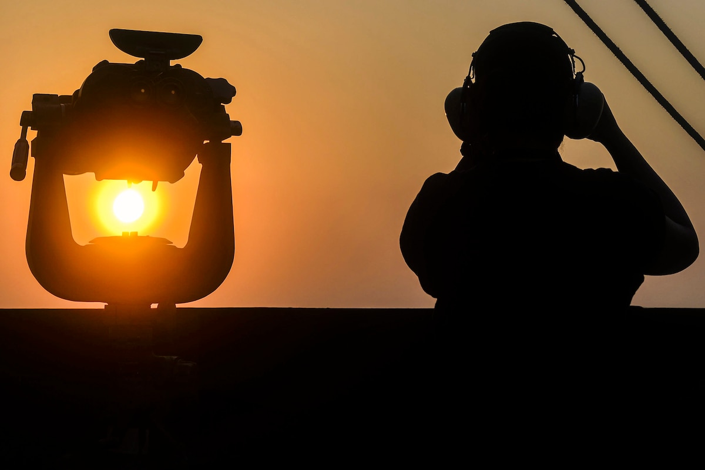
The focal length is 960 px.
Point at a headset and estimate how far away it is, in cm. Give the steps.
Position in the image: (574, 110)
Endpoints: (452, 90), (601, 93)
Size in pixels = √((601 - 452)² + (93 - 90)²) = 149 px
Real size ≈ 21.9 cm
Depth = focal length × real size / size in pixels = 960 × 21.9 / 149 = 141.1 cm
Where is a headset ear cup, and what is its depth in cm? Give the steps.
Position in the image: (584, 111)
Endpoints: (574, 138), (593, 84)
Size in pixels = √((593 - 574)² + (138 - 84)²) = 57 px
Real size ≈ 8.3 cm
Depth = focal length × real size / size in pixels = 960 × 8.3 / 57 = 139.8 cm
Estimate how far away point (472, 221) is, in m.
1.303
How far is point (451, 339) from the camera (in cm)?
132.5
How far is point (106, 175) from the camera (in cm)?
178.5
